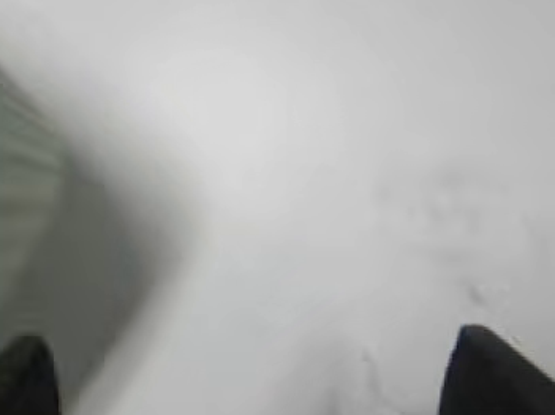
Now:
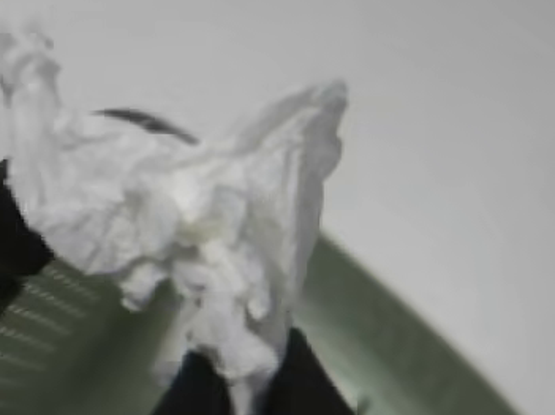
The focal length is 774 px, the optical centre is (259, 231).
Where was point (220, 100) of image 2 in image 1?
out of view
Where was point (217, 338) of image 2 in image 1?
moved
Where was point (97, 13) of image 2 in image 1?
out of view
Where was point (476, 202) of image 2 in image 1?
out of view
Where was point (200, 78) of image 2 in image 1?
out of view
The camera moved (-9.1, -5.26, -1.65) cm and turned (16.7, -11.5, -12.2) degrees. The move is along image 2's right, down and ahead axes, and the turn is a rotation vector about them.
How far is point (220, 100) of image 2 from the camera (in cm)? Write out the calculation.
Match in image 1: out of view, so can't triangulate
Depth ≈ 41.9 cm
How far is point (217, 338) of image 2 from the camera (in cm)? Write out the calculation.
Match in image 1: it moved, so can't triangulate
Depth ≈ 10.3 cm
